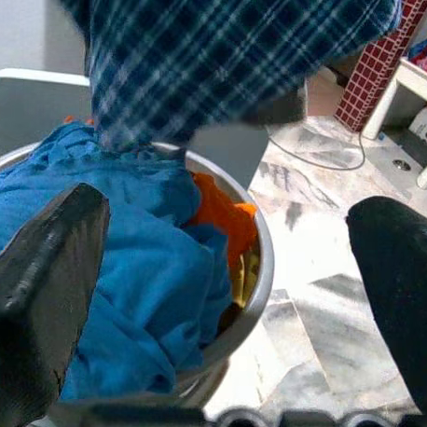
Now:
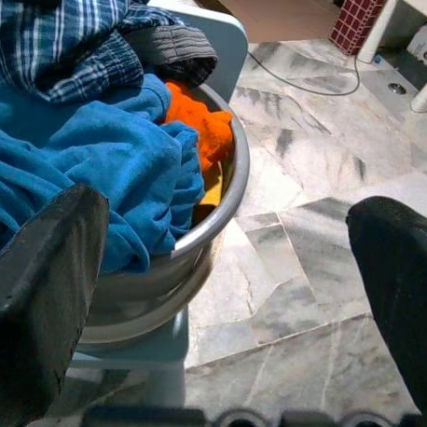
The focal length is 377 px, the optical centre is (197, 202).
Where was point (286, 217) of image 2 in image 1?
[297, 294]
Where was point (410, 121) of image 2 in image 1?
[417, 197]
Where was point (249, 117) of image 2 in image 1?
[258, 189]
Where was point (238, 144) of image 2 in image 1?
[262, 240]
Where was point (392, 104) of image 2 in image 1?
[397, 180]
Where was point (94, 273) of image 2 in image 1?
on the gripper
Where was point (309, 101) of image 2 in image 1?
[317, 174]
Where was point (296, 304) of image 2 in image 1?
[308, 392]
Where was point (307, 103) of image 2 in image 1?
[314, 177]
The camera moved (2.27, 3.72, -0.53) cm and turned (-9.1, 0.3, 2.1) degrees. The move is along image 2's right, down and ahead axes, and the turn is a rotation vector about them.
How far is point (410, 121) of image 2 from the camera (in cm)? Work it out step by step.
Same point in image 1: (417, 197)
Lens distortion: small
Without the rotation = (417, 197) rotated by (9.1, -0.3, -2.1) degrees = (417, 128)
Shift in x = 417 − 410 = 7 px, too small to triangulate
Depth ≈ 154.5 cm
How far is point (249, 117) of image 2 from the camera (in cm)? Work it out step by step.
Same point in image 1: (258, 189)
Lens distortion: small
Without the rotation = (258, 189) rotated by (9.1, -0.3, -2.1) degrees = (255, 126)
Shift in y = 126 − 117 = 9 px, too small to triangulate
Depth ≈ 140.4 cm
